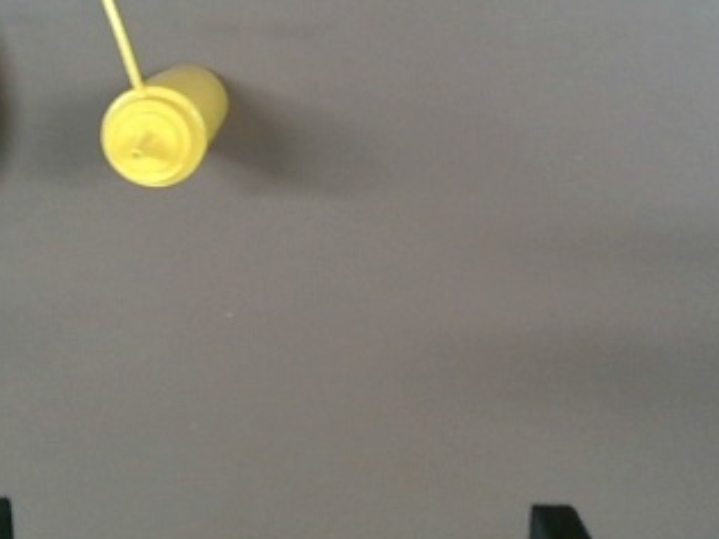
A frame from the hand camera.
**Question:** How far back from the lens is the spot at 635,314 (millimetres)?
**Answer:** 584 millimetres

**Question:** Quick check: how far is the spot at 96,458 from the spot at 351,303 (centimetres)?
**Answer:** 20.5 centimetres

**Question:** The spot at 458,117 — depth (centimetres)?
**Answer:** 54.1 centimetres

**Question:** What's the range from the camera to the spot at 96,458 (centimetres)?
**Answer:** 60.4 centimetres

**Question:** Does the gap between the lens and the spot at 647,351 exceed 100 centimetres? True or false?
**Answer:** false

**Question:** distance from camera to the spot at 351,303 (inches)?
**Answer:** 22.7 inches

